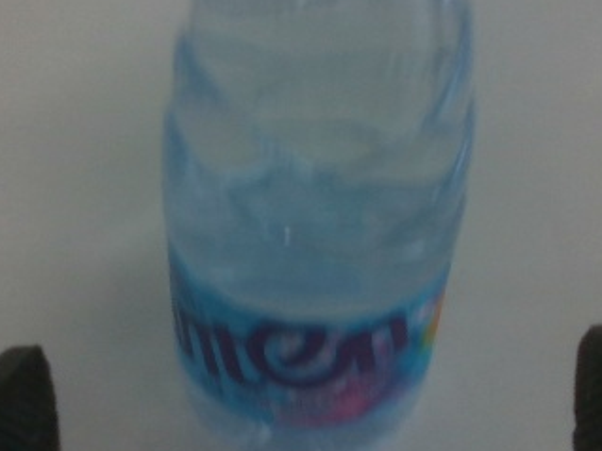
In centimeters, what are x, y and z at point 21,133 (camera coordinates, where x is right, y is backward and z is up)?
(-11.1, -33.7, 3.7)

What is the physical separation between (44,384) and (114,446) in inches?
4.59

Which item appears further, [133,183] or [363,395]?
[133,183]

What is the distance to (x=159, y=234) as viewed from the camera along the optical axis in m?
0.29

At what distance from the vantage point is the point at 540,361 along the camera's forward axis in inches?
9.92

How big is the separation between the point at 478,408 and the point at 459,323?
33 millimetres

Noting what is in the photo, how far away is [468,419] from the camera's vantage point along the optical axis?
0.23 metres

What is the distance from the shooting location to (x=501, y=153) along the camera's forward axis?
0.33 metres

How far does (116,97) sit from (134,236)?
0.304ft

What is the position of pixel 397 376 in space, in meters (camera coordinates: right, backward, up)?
(0.024, -0.220, -0.038)

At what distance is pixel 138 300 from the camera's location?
26.8 centimetres

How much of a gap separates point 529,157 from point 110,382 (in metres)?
0.18

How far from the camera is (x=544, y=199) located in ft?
1.03

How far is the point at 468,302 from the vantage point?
271 millimetres

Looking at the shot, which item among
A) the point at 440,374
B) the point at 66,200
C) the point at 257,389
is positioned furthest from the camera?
the point at 66,200

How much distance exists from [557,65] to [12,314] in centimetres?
26.4

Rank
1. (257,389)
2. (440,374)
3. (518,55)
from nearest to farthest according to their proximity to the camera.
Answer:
1. (257,389)
2. (440,374)
3. (518,55)

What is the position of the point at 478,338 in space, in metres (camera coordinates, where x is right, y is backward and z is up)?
(0.053, -0.259, -0.034)

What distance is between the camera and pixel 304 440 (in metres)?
0.22

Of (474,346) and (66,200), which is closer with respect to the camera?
(474,346)

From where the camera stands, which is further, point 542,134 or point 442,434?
point 542,134

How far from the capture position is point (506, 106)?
0.36 meters

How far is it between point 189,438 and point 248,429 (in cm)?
1.6
